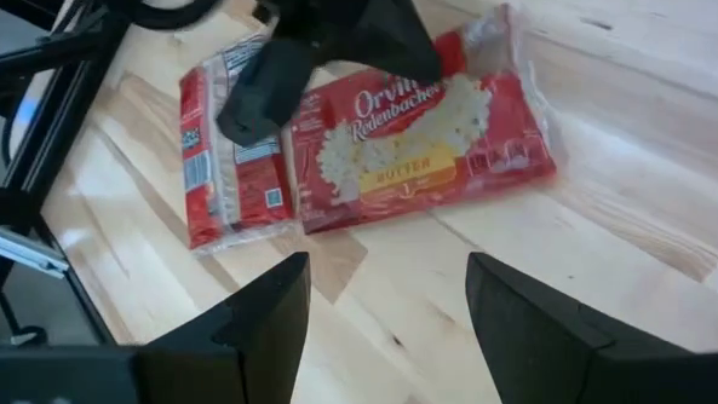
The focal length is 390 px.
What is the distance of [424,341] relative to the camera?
0.759 ft

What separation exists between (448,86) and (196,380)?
22.0 centimetres

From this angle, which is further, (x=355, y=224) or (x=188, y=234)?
(x=188, y=234)

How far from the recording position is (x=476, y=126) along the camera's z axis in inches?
8.65

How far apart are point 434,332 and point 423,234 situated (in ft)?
0.192

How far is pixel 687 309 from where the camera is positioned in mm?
179

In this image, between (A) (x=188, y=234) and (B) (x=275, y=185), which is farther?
(A) (x=188, y=234)

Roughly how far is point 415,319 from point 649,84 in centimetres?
17.8

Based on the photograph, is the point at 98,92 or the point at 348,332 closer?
the point at 348,332

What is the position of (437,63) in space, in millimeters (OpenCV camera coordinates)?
(45, -80, 225)

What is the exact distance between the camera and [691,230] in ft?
0.598

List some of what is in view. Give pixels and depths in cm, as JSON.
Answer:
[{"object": "popcorn bag", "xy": [434, 142], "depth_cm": 22.8}]

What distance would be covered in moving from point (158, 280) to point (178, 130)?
144 mm

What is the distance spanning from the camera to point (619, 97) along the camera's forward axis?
0.671 ft

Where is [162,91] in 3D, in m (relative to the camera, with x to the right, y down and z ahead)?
(-0.202, -0.114, 0.395)

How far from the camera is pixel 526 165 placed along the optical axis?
0.205 metres

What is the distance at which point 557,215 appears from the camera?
0.688ft

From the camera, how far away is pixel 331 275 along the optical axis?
0.268m
